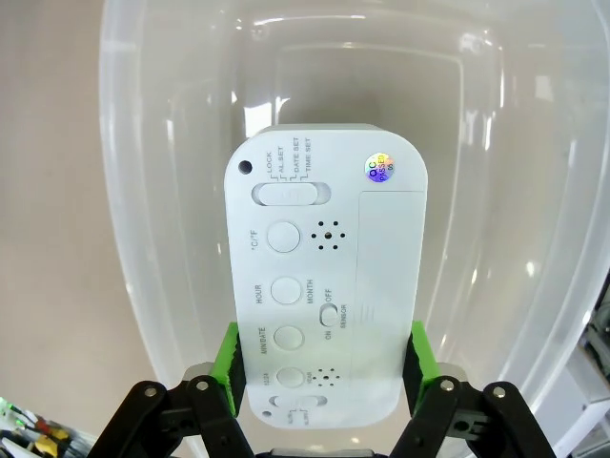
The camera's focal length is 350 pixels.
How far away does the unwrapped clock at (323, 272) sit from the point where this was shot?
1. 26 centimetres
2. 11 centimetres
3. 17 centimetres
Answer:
2
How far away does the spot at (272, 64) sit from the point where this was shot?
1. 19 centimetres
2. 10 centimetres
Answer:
1
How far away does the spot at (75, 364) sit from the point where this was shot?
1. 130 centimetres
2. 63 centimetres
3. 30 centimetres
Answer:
3
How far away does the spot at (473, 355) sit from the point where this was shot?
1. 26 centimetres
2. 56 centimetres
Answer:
1
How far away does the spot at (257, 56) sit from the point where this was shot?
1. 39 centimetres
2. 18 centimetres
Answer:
2
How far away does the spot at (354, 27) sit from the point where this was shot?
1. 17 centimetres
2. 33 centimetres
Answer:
1
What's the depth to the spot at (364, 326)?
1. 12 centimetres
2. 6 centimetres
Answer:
1
